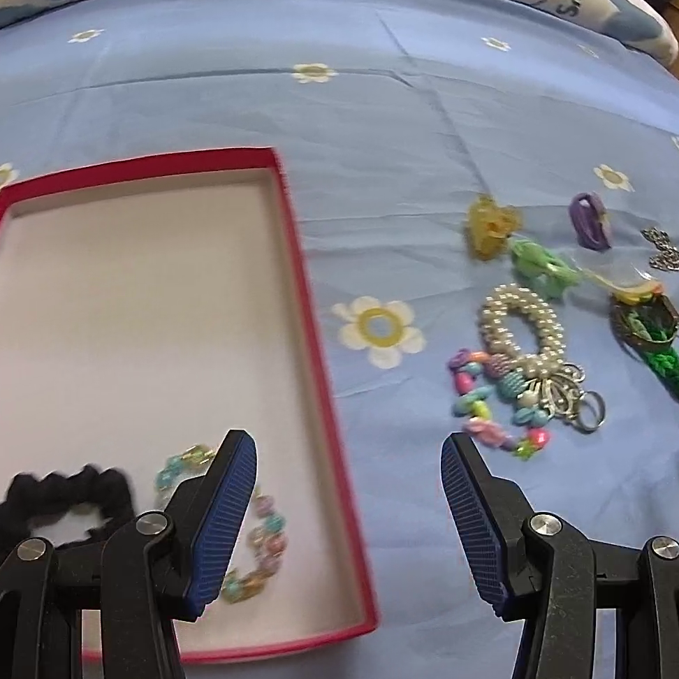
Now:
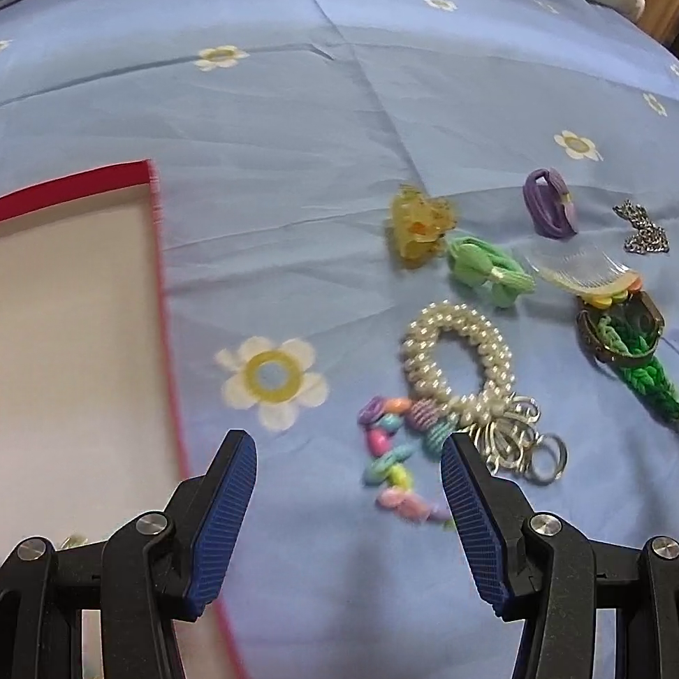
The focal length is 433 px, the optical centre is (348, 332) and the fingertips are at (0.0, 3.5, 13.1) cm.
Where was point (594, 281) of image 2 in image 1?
[624, 284]
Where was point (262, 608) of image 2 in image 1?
[370, 511]
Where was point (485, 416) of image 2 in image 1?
[544, 371]
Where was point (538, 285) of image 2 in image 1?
[582, 281]
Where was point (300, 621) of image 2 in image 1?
[402, 523]
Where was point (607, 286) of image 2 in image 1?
[635, 288]
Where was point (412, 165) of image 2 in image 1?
[482, 181]
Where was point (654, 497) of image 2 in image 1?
[674, 458]
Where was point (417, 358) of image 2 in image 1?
[493, 323]
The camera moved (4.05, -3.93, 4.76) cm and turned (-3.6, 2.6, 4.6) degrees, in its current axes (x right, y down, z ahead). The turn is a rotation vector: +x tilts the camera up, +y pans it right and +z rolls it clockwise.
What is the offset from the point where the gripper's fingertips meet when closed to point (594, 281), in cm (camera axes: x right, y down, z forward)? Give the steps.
Match in image 1: (624, 284)
Lens distortion: too large to triangulate
Estimated depth: about 25.2 cm
Right of the camera: about 16.3 cm
Down from the camera: about -3.4 cm
From the fingertips = (right, down, depth) - fingertips = (16.3, -3.4, 25.2) - (0.0, 3.5, 13.1) = (16.3, -6.9, 12.1) cm
If I closed now, would that point be between the fingertips? no
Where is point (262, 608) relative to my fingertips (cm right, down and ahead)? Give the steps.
Match in image 1: (370, 511)
Lens distortion: too large to triangulate
Estimated depth: about 14.2 cm
Right of the camera: about -3.4 cm
Down from the camera: about 10.8 cm
From the fingertips = (right, down, depth) - fingertips = (-3.4, 10.8, 14.2) - (0.0, 3.5, 13.1) = (-3.4, 7.3, 1.1) cm
If I closed now, would that point be between the fingertips? no
